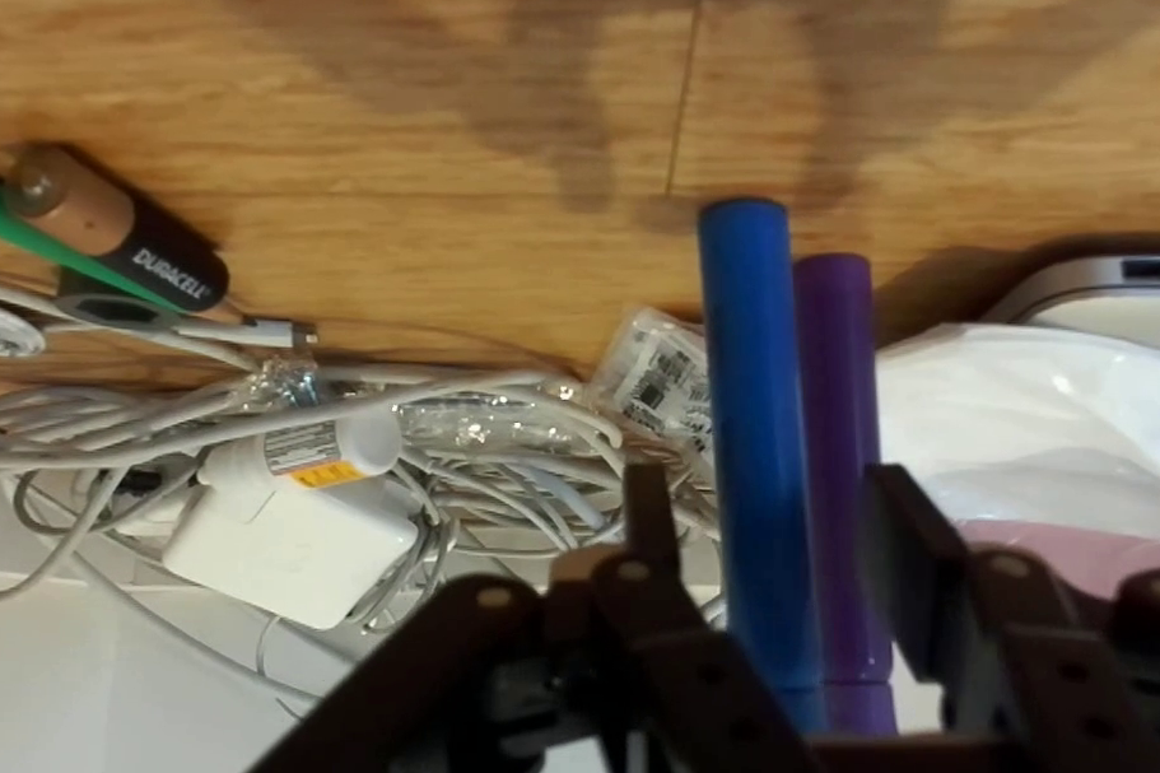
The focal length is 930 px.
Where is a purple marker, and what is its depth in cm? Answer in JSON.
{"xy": [843, 456], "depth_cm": 19.9}
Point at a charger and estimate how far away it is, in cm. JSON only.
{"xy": [298, 546], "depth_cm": 33.3}
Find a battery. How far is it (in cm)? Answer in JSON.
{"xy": [119, 227], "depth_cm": 17.1}
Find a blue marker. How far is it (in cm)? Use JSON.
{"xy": [753, 431], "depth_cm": 17.1}
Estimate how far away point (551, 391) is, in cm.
28.1
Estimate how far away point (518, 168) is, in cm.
16.8
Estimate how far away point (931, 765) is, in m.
0.091
